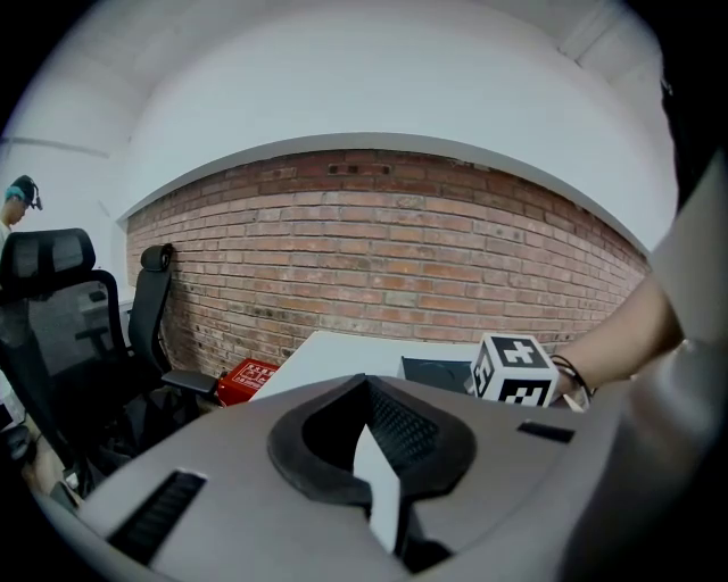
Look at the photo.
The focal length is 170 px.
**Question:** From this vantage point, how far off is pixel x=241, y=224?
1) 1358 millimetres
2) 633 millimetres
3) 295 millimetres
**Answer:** 2

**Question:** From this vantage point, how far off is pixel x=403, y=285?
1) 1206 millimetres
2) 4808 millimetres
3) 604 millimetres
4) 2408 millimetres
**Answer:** 3

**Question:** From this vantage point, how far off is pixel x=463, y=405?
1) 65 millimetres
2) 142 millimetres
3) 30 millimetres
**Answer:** 1

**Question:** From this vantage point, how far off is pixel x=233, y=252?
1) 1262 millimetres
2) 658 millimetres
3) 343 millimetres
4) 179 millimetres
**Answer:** 2

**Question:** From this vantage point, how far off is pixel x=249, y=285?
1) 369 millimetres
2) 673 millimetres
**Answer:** 2

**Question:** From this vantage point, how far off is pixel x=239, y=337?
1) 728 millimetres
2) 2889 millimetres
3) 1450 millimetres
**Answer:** 1

